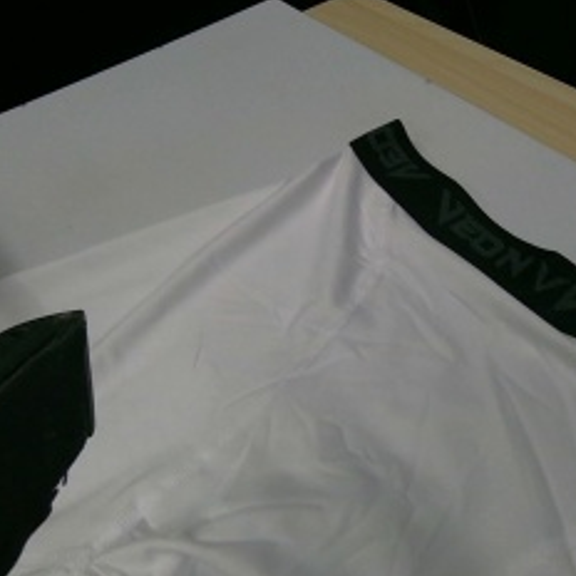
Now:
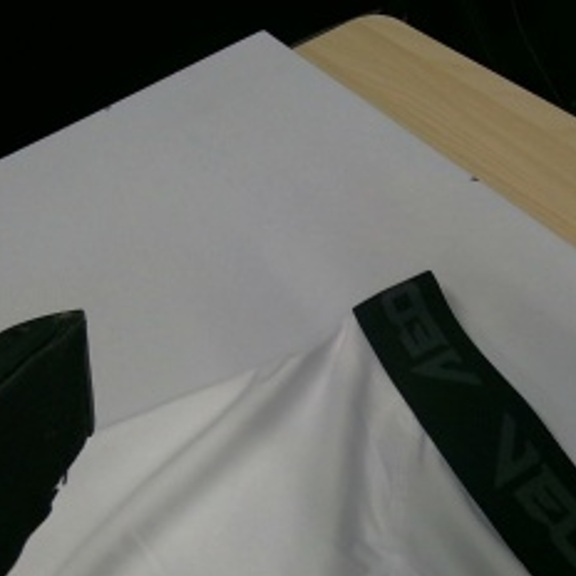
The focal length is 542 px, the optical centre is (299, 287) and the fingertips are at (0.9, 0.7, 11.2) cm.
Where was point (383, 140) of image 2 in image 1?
[366, 60]
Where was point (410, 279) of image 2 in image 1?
[385, 124]
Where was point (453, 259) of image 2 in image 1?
[413, 119]
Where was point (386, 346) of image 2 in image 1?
[370, 162]
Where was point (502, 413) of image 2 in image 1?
[443, 190]
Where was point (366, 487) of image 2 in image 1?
[360, 230]
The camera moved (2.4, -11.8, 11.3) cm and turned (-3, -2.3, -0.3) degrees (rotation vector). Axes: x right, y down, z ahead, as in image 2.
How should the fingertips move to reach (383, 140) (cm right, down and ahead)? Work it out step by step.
In image 1: (366, 60)
Lens distortion: small
Corrected for the turn = (366, 60) rotated by (3, 2.3, 0.3) degrees = (391, 25)
Disparity in y = 25 − 140 = -115 px
Pixels from centre = 25 − 287 = -262 px
Depth = (focal length × move down − pixels from centre × move ahead) / disparity = (542 × (-11.8) − (-262) × 11.3) / (-115) = (-6395.6 − (-2960.6)) / (-115) = -3435 / (-115) = 29.9 cm
Right of the camera = (x − centre x) × depth / focal length = (383 − 299) × 29.9 / 542 = 4.6 cm
Down from the camera = (y − centre y) × depth / focal length = (140 − 287) × 29.9 / 542 = -8.1 cm
From the fingertips = (right, down, depth) − fingertips = (4.6, -8.1, 29.9) − (0.9, 0.7, 11.2) = (3.7, -8.8, 18.7) cm
Between the fingers? no
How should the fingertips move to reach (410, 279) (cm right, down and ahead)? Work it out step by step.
In image 1: (385, 124)
Lens distortion: small
Corrected for the turn = (385, 124) rotated by (3, 2.3, 0.3) degrees = (410, 92)
Disparity in y = 92 − 279 = -187 px
Pixels from centre = 92 − 287 = -195 px
Depth = (focal length × move down − pixels from centre × move ahead) / disparity = (542 × (-11.8) − (-195) × 11.3) / (-187) = (-6395.6 − (-2203.5)) / (-187) = -4192.1 / (-187) = 22.4 cm
Right of the camera = (x − centre x) × depth / focal length = (410 − 299) × 22.4 / 542 = 4.6 cm
Down from the camera = (y − centre y) × depth / focal length = (279 − 287) × 22.4 / 542 = -0.3 cm
From the fingertips = (right, down, depth) − fingertips = (4.6, -0.3, 22.4) − (0.9, 0.7, 11.2) = (3.7, -1.0, 11.2) cm
Between the fingers? no
